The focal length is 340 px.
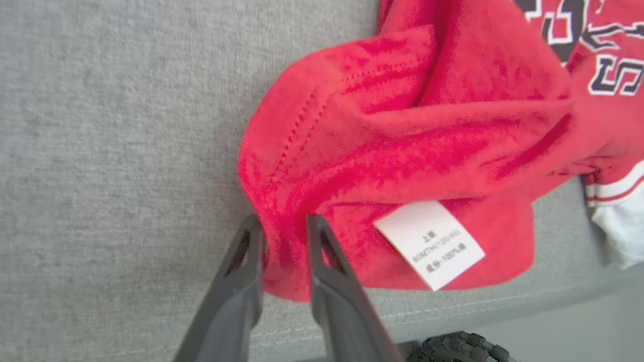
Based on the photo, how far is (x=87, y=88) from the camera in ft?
0.340

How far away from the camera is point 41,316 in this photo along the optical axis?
0.095 meters

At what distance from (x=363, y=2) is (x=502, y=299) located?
0.185 meters

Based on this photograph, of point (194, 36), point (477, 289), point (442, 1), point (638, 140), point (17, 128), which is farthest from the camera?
point (638, 140)

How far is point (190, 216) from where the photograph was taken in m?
0.118

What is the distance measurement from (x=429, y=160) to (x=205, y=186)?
8.6 centimetres

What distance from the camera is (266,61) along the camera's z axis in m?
0.135

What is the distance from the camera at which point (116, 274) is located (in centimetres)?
10.6

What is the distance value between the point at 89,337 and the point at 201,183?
0.063 meters

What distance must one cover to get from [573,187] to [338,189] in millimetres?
210

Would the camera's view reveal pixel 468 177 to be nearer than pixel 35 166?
No

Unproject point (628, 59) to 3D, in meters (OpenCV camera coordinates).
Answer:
(0.192, -0.077, 0.224)

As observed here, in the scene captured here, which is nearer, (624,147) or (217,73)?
(217,73)

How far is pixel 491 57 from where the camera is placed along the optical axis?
0.146 meters

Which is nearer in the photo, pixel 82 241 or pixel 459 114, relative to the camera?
pixel 82 241

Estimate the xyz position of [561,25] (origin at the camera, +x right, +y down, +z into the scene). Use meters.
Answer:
(0.130, -0.084, 0.195)

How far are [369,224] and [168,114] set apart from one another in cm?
8.7

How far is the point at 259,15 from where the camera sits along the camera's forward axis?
135mm

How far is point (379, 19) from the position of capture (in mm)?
162

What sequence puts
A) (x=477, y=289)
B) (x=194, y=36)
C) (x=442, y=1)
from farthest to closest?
1. (x=477, y=289)
2. (x=442, y=1)
3. (x=194, y=36)

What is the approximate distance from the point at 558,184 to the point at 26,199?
271mm

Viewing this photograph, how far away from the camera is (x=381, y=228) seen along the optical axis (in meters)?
0.139

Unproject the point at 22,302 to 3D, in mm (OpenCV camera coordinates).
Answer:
(-91, 37, 92)
